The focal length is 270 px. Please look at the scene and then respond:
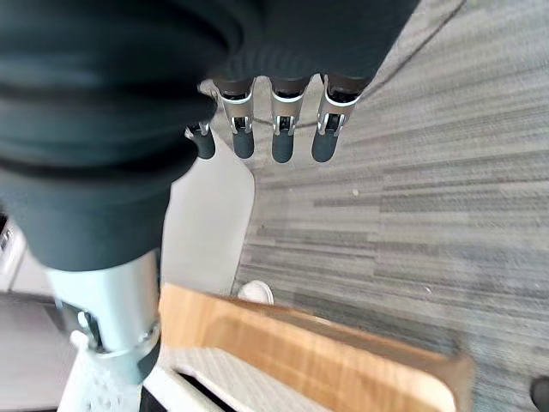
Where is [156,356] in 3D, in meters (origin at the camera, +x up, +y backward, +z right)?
(-0.049, -0.096, -0.037)

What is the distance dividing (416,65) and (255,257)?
0.737 meters

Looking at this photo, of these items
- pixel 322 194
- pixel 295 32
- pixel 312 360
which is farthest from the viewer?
pixel 322 194

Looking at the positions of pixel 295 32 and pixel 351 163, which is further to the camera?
pixel 351 163

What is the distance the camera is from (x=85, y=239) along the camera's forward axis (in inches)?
2.64

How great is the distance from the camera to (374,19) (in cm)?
6.5

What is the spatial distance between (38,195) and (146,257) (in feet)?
0.107

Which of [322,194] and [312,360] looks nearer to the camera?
[312,360]

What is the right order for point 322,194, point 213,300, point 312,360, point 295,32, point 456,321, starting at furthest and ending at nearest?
1. point 322,194
2. point 456,321
3. point 213,300
4. point 312,360
5. point 295,32

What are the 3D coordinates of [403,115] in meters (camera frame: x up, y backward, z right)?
(0.283, -0.739, 0.387)

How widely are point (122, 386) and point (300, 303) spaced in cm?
54.9

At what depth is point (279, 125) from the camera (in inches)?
6.39

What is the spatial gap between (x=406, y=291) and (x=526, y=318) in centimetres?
19.5

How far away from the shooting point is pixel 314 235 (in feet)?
2.566

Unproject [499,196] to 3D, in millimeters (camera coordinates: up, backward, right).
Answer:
(47, -555, 489)

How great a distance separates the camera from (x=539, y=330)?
45.6cm

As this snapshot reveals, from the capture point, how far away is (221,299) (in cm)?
37.7

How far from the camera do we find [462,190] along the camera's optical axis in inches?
23.54

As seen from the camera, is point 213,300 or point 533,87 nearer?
point 213,300

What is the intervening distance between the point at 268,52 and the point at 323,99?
0.065 meters

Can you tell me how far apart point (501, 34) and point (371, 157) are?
0.416m

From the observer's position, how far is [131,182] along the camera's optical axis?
0.063 meters

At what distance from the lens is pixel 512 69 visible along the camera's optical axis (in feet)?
2.024
